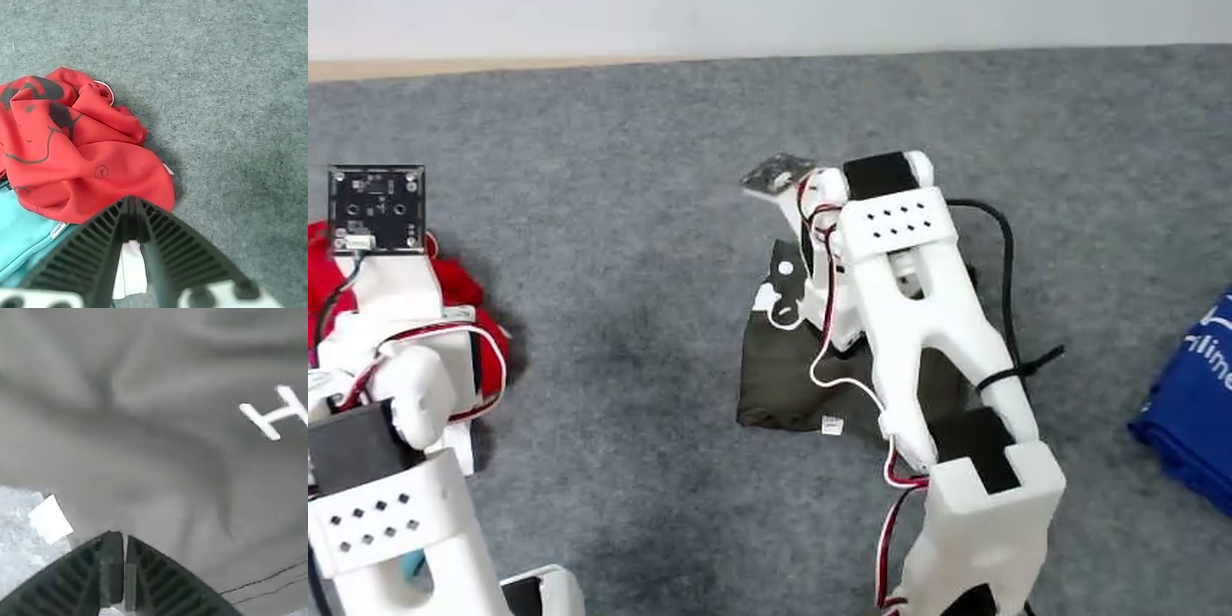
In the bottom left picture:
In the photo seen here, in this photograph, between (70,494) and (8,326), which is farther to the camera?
(70,494)

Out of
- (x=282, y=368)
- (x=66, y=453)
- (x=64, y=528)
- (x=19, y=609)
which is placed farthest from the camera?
(x=64, y=528)

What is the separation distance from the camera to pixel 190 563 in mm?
196

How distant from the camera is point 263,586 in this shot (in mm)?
199

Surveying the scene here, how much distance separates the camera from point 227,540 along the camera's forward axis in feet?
0.618

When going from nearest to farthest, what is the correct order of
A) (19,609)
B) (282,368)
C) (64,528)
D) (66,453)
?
1. (19,609)
2. (282,368)
3. (66,453)
4. (64,528)

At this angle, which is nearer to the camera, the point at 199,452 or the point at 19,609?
the point at 19,609

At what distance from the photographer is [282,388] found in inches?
6.27

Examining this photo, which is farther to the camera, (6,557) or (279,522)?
(6,557)

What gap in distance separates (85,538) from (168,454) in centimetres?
6.1

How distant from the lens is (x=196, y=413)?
0.166 m

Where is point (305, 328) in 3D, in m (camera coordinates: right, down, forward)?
(0.048, -0.042, 0.149)

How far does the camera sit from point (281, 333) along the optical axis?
15.1 centimetres

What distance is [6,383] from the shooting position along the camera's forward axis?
169mm

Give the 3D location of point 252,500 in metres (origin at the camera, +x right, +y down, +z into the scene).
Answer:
(0.038, 0.015, 0.179)

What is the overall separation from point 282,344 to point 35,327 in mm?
82

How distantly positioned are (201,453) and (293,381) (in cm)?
4.0

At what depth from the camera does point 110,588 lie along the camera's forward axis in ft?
0.389

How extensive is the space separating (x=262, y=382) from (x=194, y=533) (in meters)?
0.066

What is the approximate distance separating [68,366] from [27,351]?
0.049 feet

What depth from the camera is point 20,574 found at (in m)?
0.220

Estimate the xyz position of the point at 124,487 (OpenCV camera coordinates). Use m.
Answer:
(-0.012, 0.010, 0.182)

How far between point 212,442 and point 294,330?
0.154ft
